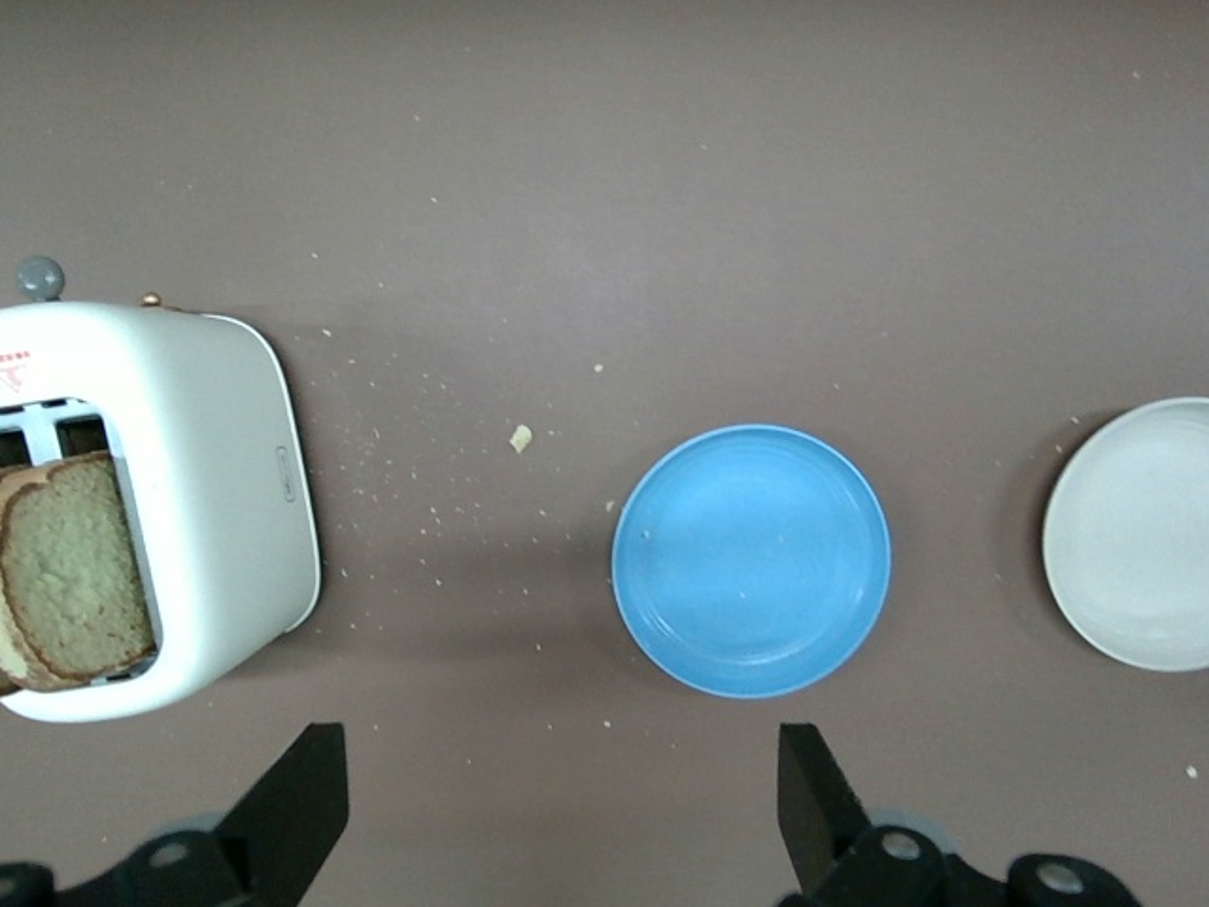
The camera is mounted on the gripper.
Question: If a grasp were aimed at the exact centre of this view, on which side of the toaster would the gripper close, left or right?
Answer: right

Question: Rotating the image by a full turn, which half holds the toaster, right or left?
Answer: left

